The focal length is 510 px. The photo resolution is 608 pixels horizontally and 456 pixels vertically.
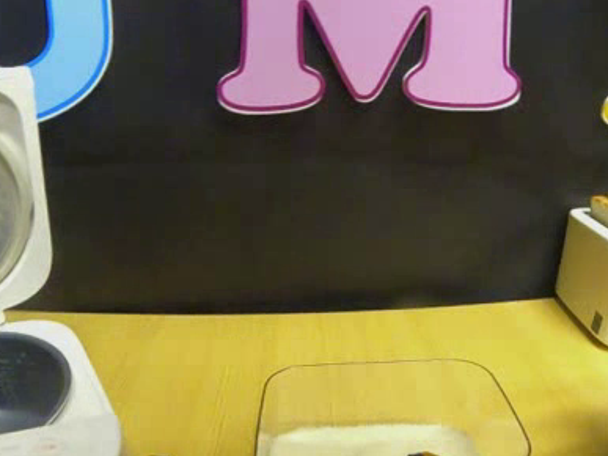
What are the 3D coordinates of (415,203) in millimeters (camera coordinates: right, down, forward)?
(139, -35, 615)

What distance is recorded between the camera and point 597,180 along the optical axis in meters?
0.603

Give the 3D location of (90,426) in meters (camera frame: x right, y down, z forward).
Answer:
(-0.116, 0.123, 0.237)

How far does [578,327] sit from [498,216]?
231 millimetres

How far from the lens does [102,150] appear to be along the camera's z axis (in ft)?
1.799

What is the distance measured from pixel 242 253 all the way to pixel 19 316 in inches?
14.11

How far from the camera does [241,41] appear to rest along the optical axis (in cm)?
50.1

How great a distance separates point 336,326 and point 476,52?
0.440 m

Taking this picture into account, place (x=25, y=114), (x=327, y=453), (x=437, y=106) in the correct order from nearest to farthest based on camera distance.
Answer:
(x=25, y=114)
(x=327, y=453)
(x=437, y=106)

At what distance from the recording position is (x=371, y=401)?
1.399ft

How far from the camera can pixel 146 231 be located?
610 millimetres

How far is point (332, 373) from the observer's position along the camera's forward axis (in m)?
0.414

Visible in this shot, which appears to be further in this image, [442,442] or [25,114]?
[442,442]

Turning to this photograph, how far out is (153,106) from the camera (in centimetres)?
53.0

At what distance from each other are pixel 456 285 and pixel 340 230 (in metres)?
0.195

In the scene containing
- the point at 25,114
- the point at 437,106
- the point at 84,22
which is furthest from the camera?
the point at 437,106

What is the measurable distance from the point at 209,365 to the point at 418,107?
1.404ft

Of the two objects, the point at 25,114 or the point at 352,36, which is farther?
the point at 352,36

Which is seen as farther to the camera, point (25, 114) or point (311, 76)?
point (311, 76)

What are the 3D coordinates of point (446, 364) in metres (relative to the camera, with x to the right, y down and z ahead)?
(0.124, 0.132, 0.407)

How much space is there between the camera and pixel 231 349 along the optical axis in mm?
623

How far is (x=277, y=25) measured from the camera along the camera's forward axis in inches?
19.40

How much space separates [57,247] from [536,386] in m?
0.632
